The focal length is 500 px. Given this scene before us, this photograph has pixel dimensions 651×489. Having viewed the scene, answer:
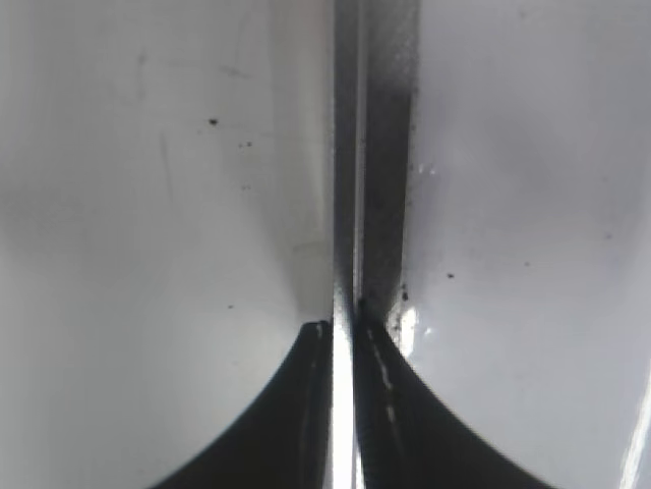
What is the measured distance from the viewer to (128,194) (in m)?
0.116

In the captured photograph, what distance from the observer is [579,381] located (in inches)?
5.26

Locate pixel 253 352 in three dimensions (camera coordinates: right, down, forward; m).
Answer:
(-0.019, 0.033, 0.133)

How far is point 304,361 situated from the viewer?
0.096 meters

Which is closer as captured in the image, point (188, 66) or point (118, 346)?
point (188, 66)

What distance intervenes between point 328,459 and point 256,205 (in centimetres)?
7.7

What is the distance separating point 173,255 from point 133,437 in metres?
0.062

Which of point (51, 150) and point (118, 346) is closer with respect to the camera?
point (51, 150)

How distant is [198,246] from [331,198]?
34 mm

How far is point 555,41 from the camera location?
100 millimetres

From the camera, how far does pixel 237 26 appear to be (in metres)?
0.100

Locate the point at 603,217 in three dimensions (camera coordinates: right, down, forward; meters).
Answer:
(0.063, -0.002, 0.114)

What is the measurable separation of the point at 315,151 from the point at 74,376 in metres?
0.091

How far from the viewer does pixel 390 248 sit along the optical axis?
11.7cm

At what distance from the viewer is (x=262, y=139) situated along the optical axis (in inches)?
4.32

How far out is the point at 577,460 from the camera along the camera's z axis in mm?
144

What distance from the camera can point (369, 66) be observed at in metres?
0.103

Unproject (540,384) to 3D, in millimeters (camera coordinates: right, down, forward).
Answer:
(57, 41, 133)

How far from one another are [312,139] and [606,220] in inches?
2.72

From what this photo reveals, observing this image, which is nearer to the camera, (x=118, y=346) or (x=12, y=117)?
(x=12, y=117)

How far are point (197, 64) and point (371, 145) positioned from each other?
0.040 metres
